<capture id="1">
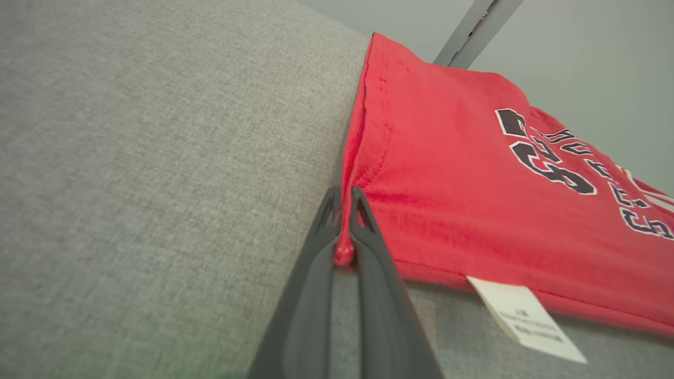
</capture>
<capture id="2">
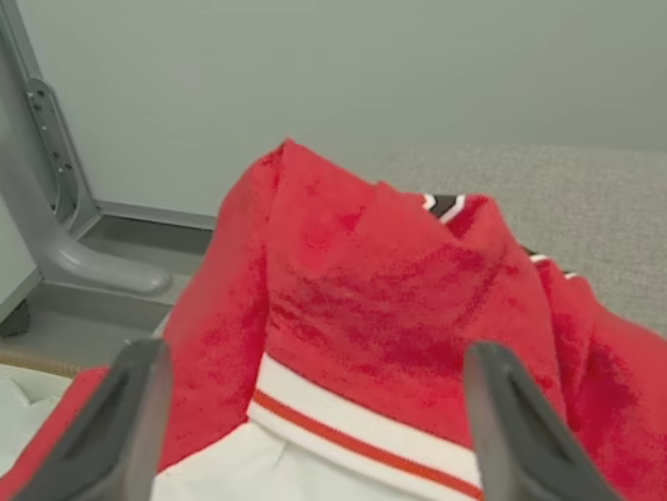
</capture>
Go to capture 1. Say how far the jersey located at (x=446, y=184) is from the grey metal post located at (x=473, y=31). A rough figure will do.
About 527 mm.
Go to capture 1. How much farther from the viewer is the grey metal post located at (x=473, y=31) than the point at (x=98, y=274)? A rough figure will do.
About 442 mm.
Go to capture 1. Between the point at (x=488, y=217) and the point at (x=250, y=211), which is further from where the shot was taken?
The point at (x=488, y=217).
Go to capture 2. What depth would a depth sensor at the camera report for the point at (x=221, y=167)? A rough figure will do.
About 795 mm.
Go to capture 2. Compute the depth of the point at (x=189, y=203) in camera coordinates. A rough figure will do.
About 846 mm.
